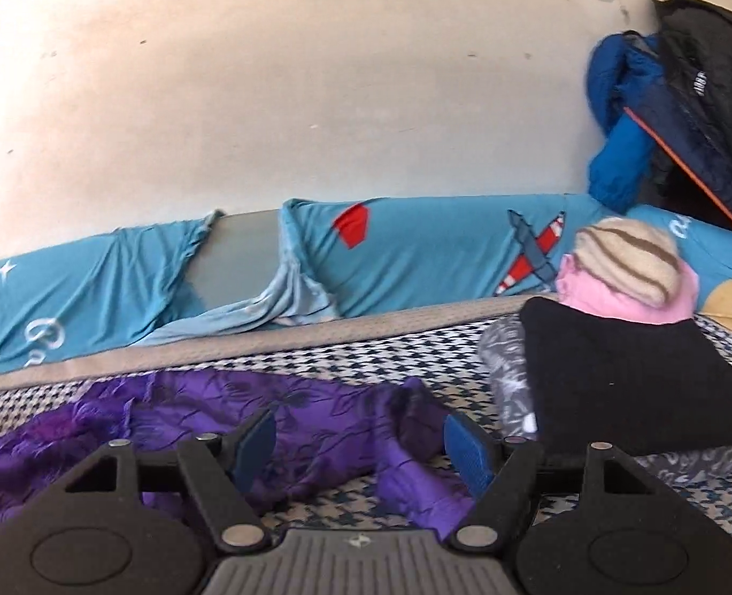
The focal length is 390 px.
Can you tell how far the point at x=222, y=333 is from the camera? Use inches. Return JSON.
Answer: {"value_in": 19.3}
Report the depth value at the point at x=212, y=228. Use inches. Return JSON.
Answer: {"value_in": 20.0}
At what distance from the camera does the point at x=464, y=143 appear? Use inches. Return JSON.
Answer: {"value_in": 25.5}
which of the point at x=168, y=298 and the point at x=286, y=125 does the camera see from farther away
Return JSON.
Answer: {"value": "point at x=286, y=125"}
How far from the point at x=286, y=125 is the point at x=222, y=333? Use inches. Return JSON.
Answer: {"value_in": 12.8}
